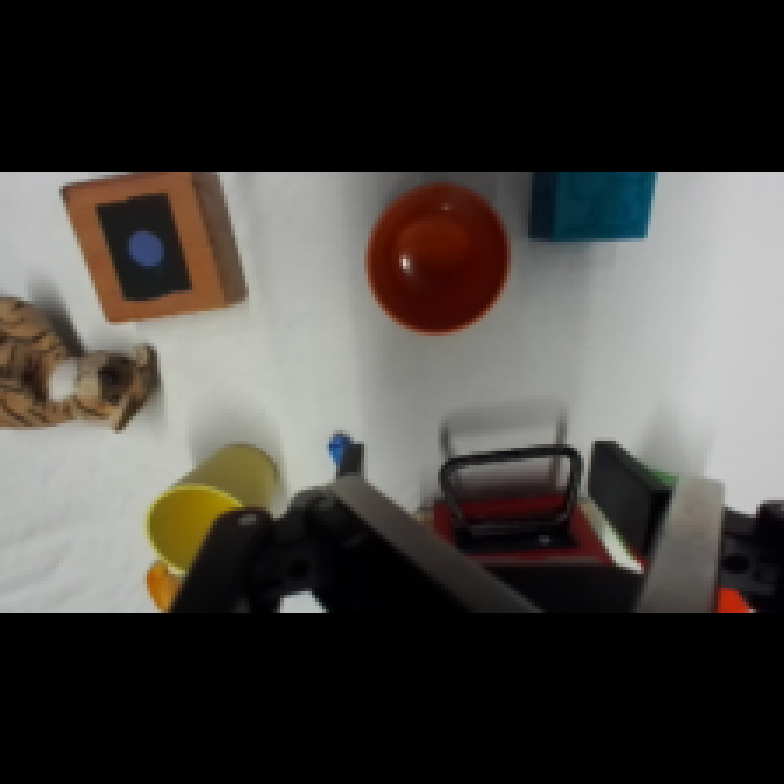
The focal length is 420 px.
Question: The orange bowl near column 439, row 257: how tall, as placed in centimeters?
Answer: 6.9cm.

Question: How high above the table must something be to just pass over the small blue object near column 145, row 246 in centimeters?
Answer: 3.7cm.

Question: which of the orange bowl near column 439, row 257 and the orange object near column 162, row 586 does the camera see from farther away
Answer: The orange object.

